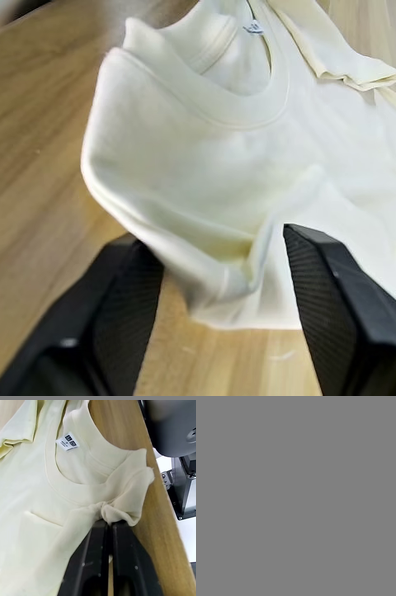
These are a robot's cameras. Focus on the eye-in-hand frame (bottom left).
- the spot at <151, 498>-to-spot at <91, 480> depth gap (cm): 3
- measured depth of the small white label @ <66, 442> (cm): 15
- estimated depth of the spot at <55, 446> (cm): 17
- farther from camera (the spot at <5, 501> vs the spot at <40, 532>): spot at <5, 501>
- depth margin the spot at <65, 485> over the spot at <132, 457> (cm): 4
- direct distance the small white label @ <66, 442>–the spot at <132, 457> (cm): 8
